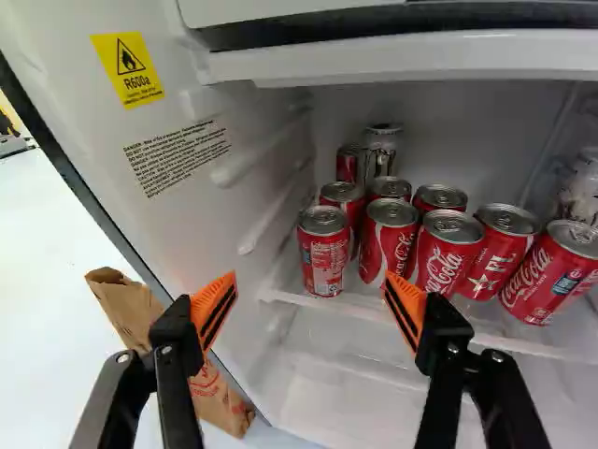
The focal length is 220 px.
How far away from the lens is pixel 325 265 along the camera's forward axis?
9.16 inches

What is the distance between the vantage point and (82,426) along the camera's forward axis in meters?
0.08

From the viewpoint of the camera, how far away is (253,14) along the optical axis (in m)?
0.12

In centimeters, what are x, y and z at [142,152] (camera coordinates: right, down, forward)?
(-9.6, -4.7, 12.7)

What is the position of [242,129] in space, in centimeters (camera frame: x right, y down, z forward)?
(-6.2, -9.9, 21.0)

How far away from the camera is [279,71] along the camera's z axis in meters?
0.14

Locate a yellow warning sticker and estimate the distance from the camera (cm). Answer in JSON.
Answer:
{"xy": [127, 70], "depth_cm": 11.2}

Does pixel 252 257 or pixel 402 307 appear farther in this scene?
pixel 252 257

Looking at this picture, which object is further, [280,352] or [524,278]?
[280,352]

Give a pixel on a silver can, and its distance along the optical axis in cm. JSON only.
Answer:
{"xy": [383, 151], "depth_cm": 31.1}

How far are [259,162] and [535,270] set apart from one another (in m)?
0.30

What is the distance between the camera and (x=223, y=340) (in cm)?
23.3

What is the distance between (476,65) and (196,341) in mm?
207

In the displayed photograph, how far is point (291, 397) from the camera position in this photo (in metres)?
0.51

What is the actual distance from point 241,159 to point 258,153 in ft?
0.10

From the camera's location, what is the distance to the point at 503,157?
0.35 m

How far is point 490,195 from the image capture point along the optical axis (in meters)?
0.38

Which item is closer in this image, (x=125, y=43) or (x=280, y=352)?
(x=125, y=43)

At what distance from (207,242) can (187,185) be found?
51mm
